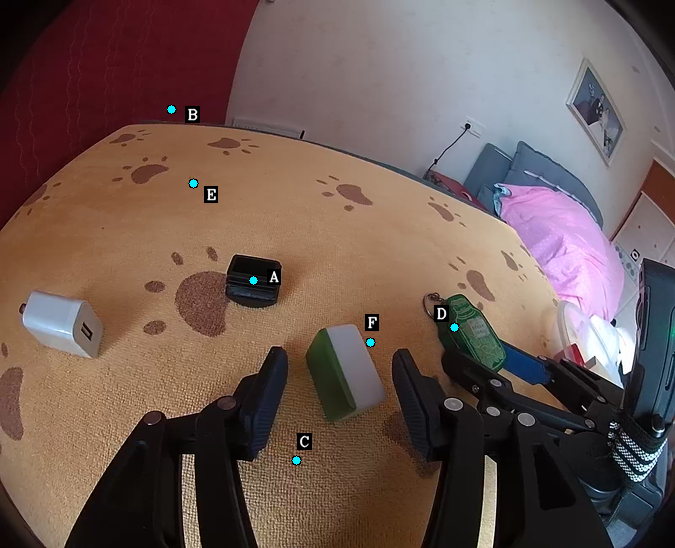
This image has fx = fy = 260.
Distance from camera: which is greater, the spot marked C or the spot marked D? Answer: the spot marked D
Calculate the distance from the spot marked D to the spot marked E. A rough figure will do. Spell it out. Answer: ten inches
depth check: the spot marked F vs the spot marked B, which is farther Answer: the spot marked B
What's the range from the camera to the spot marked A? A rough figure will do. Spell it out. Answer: five inches
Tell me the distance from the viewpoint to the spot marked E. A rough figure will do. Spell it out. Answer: eight inches
